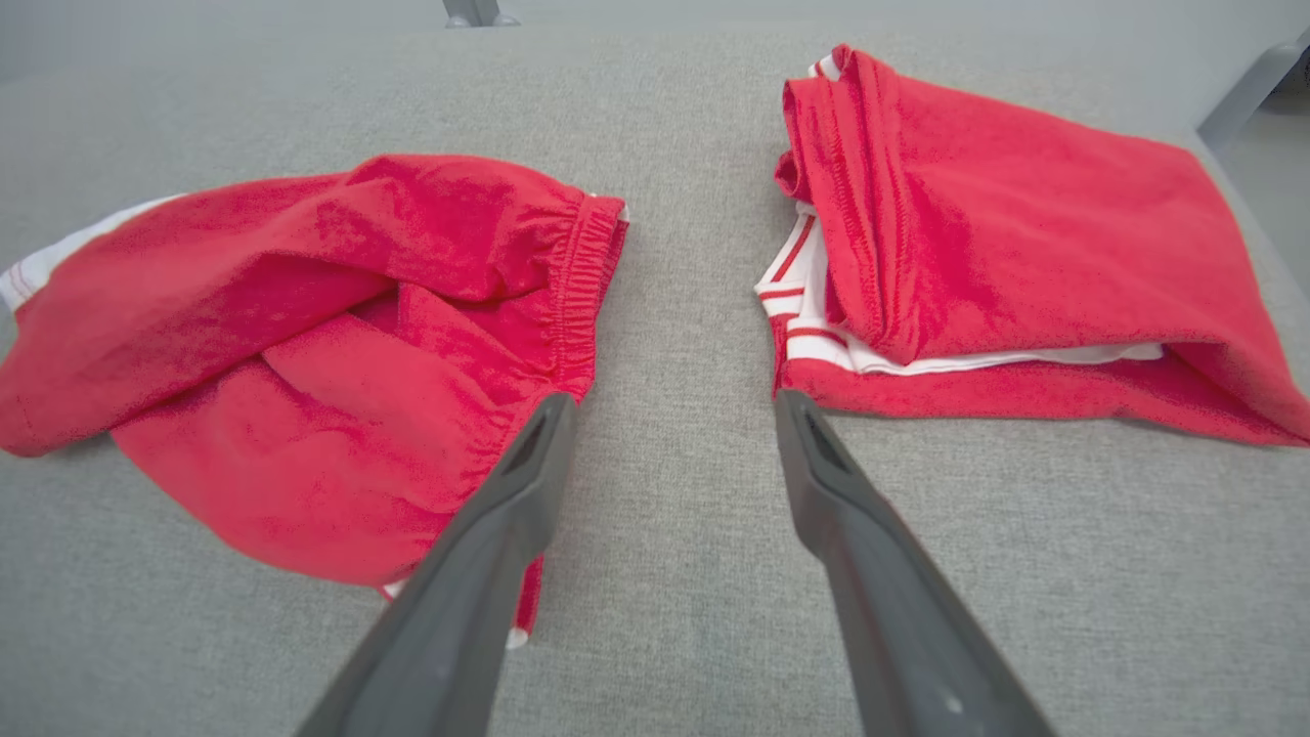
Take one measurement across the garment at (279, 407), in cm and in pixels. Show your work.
Real size ≈ 15.8 cm
Edges: (247, 554), (330, 174)
Apparent size = √((330 − 247)² + (554 − 174)²) = 389 px
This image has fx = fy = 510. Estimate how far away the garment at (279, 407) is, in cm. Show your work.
Depth = focal length × real size ÷ apparent size = 510 × 15.8 ÷ 389 = 20.7 cm
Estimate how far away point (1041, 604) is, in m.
0.166
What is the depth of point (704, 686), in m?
0.165
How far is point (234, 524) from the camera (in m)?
0.174
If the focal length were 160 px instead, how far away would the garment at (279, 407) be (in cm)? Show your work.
Depth = focal length × real size ÷ apparent size = 160 × 15.8 ÷ 389 = 6.5 cm
